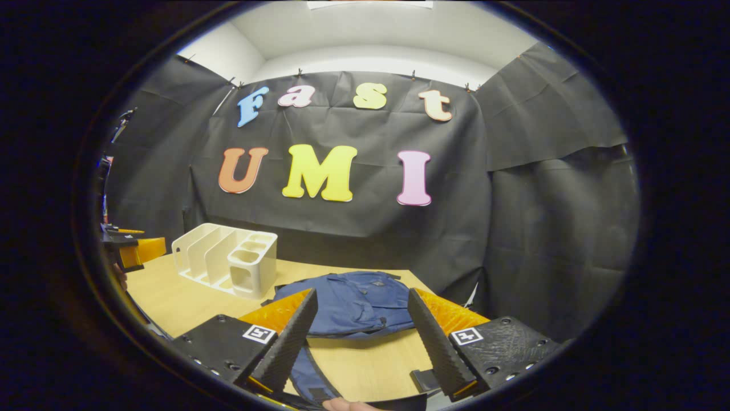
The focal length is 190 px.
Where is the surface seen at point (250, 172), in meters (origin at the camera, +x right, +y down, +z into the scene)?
(-0.626, -0.231, 0.819)

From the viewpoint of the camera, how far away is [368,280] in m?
0.512

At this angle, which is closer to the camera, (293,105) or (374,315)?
(374,315)

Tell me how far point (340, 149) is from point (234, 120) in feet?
2.597

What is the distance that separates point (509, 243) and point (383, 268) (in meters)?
0.641

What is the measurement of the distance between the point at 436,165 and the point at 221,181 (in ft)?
3.849

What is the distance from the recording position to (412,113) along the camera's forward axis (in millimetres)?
855

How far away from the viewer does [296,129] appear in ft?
2.819

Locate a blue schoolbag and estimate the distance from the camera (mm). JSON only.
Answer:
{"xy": [353, 305], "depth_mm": 327}

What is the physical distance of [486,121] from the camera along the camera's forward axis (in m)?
0.750

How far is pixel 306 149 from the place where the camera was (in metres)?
0.858

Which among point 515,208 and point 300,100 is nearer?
point 515,208

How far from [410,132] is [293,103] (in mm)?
730

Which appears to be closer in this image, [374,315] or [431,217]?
[374,315]

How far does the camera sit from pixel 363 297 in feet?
1.228

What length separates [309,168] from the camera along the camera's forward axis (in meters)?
0.858

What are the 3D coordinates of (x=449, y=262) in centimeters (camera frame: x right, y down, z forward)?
(43.7, 30.9, 85.1)

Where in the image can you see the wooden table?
[166,297]

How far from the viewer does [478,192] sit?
0.795m
